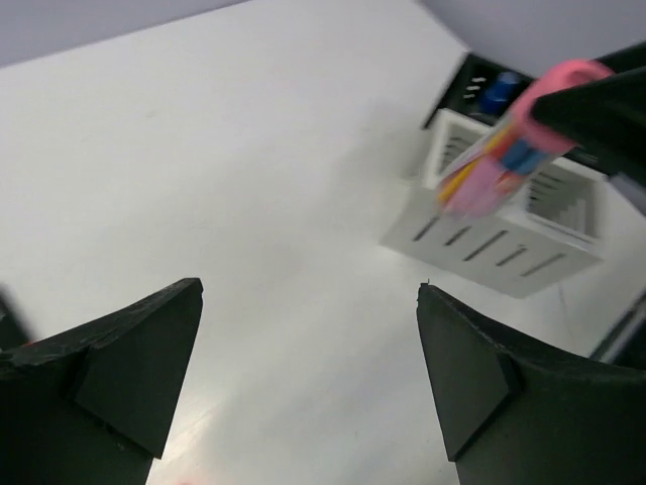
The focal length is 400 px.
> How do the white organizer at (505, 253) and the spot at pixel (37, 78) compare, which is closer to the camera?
The white organizer at (505, 253).
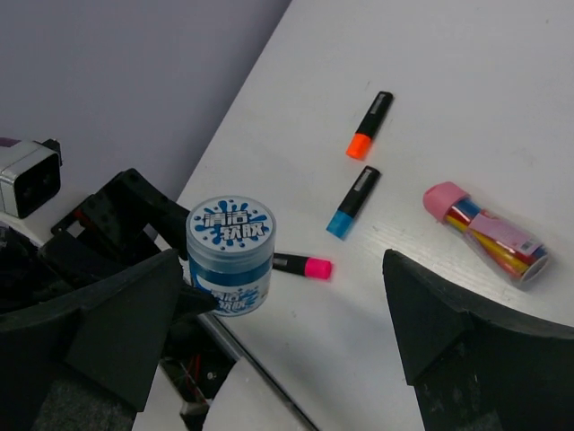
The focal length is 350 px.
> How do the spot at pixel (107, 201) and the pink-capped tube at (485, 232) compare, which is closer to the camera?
The spot at pixel (107, 201).
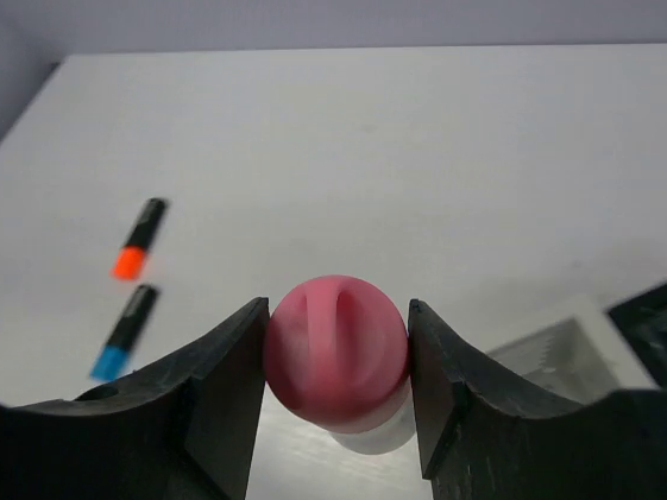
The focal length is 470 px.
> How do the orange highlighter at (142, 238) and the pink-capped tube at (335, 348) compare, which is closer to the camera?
The pink-capped tube.
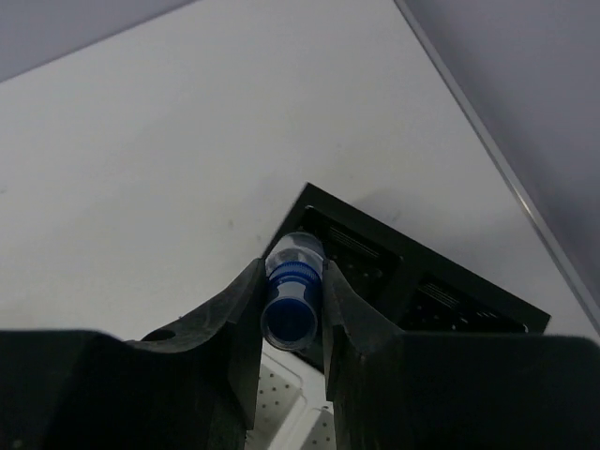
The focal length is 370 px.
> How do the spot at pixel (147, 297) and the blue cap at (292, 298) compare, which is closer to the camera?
The blue cap at (292, 298).
